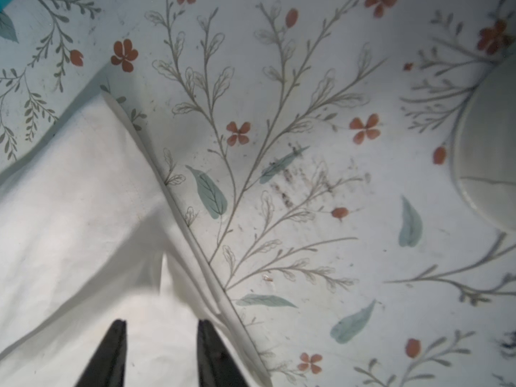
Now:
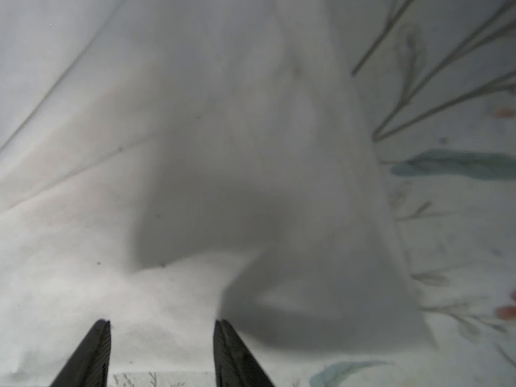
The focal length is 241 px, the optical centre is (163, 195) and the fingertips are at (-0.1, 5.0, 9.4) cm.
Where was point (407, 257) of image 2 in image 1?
[254, 344]
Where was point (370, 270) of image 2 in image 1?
[240, 352]
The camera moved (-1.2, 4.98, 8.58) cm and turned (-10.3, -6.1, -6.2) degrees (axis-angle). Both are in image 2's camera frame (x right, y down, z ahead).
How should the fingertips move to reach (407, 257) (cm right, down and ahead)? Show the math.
Same point in image 1: (254, 344)
Lens distortion: small
Without the rotation = (254, 344) rotated by (10.3, 6.1, 6.2) degrees = (261, 304)
Shift in x = 261 - 407 = -146 px
Pixels from centre = 261 - 163 = 98 px
Depth = (focal length * move right - pixels from centre * move ahead) / shift = (241 * (-1.2) - 98 * 8.58) / (-146) = (-289.2 - 840.84) / (-146) = -1130.04 / (-146) = 7.7 cm
Right of the camera = (x - centre x) * depth / focal length = (407 - 163) * 7.7 / 241 = 7.8 cm
Down from the camera = (y - centre y) * depth / focal length = (257 - 195) * 7.7 / 241 = 2.0 cm
From the fingertips = (right, down, depth) - fingertips = (7.8, 2.0, 7.7) - (-0.1, 5.0, 9.4) = (7.9, -3.0, -1.7) cm
Between the fingers? no
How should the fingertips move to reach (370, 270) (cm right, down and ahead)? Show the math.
Same point in image 1: (240, 352)
Lens distortion: small
Without the rotation = (240, 352) rotated by (10.3, 6.1, 6.2) degrees = (246, 308)
Shift in x = 246 - 370 = -124 px
Pixels from centre = 246 - 163 = 83 px
Depth = (focal length * move right - pixels from centre * move ahead) / shift = (241 * (-1.2) - 83 * 8.58) / (-124) = (-289.2 - 712.14) / (-124) = -1001.34 / (-124) = 8.1 cm
Right of the camera ≈ 6.9 cm
Down from the camera ≈ 2.3 cm
From the fingertips = (right, down, depth) - fingertips = (6.9, 2.3, 8.1) - (-0.1, 5.0, 9.4) = (7.0, -2.7, -1.3) cm
Between the fingers? no
